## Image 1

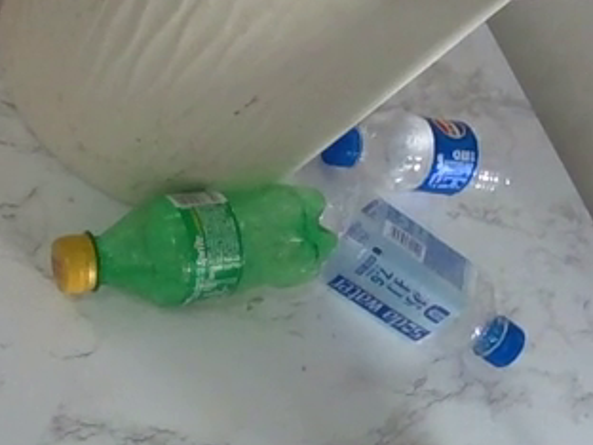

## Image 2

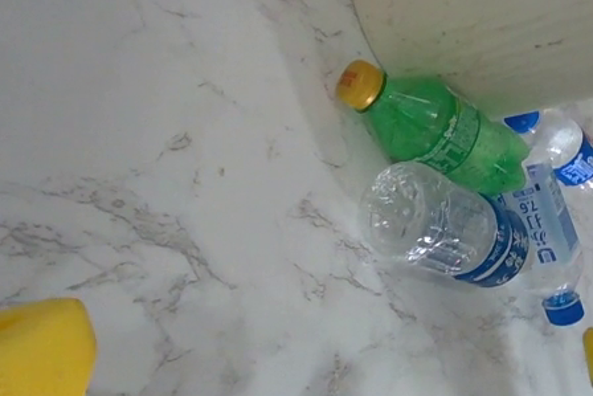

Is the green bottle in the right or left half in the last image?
right
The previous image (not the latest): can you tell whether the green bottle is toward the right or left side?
left
